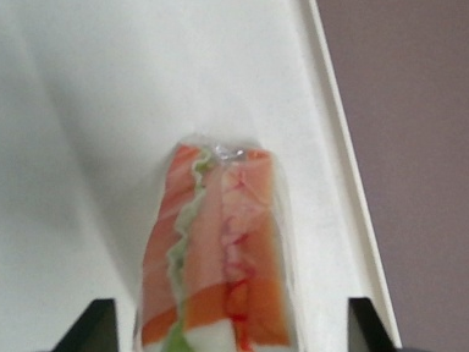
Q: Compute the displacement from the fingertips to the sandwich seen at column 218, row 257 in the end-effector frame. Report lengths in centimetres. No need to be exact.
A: left by 1, up by 2, back by 0
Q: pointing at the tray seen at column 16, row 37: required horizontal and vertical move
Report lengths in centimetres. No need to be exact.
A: left by 10, up by 10
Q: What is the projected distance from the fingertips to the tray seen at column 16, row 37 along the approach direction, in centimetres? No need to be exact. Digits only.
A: 7
